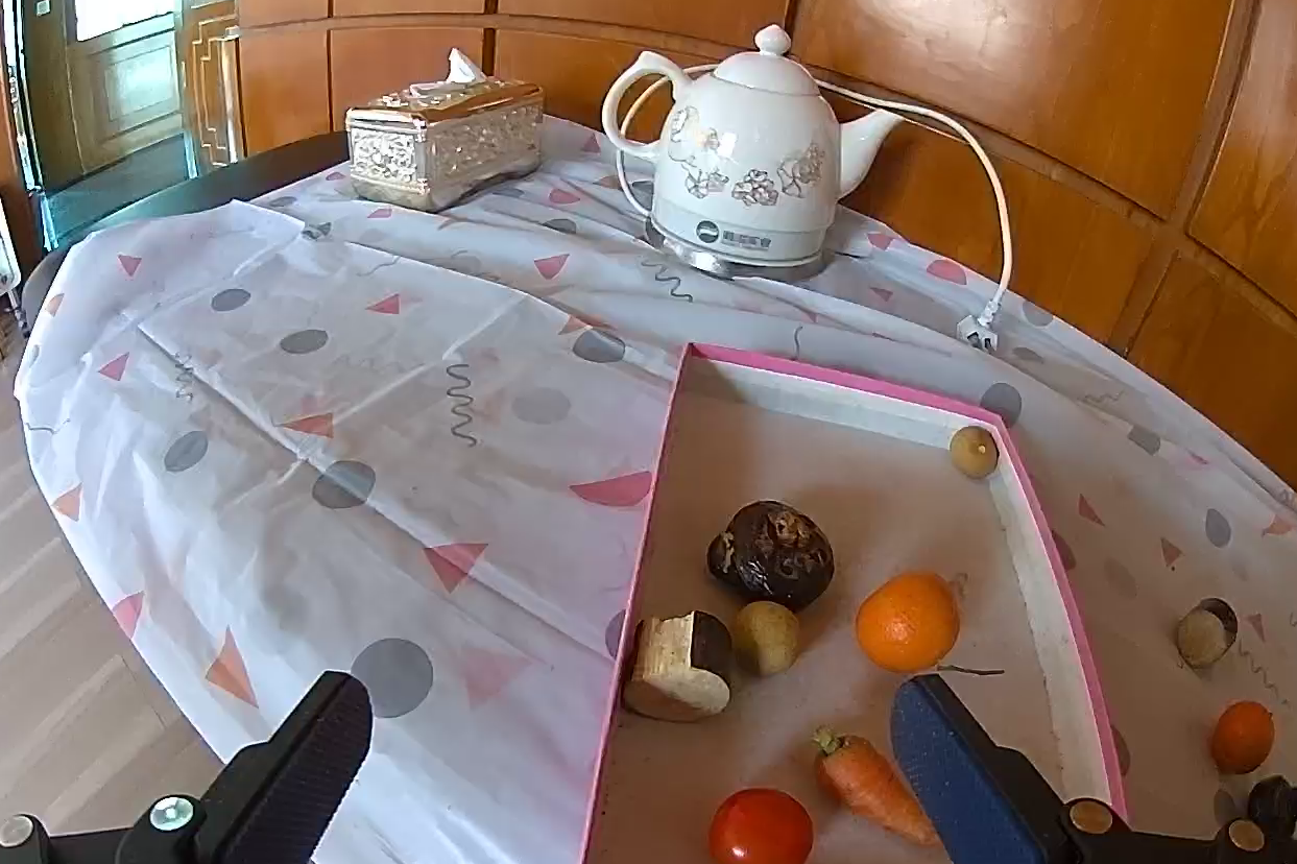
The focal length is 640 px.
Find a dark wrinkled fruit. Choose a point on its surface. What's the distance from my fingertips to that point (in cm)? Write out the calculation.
Where the fingertips would meet: at (628, 657), depth ≈ 13.1 cm
Dark wrinkled fruit: at (770, 552), depth ≈ 23.3 cm
Forward = object depth - fingertip depth = 23.3 - 13.1 = 10.2 cm
Right of the fingertips ≈ 5.2 cm
Down from the fingertips ≈ -1.2 cm
Distance = √(forward² + right² + down²) = √(10.2² + 5.2² + (-1.2)²) = 11.5 cm
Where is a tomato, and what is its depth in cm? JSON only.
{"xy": [759, 830], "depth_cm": 16.0}
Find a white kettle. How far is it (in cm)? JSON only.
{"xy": [752, 156], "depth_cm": 40.4}
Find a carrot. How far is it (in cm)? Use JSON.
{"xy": [857, 773], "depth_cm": 17.6}
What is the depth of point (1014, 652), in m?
0.238
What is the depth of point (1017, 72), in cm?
37.3
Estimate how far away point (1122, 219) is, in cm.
38.8
